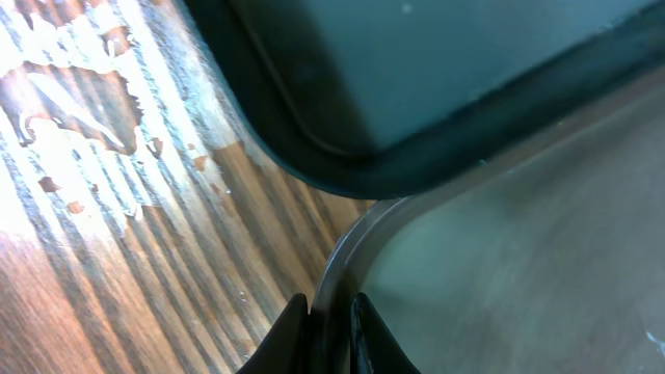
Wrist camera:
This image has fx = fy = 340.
The black tray near x=326, y=152 — how much sideways and how much up or down to line up?
left by 0.1 cm and up by 4.0 cm

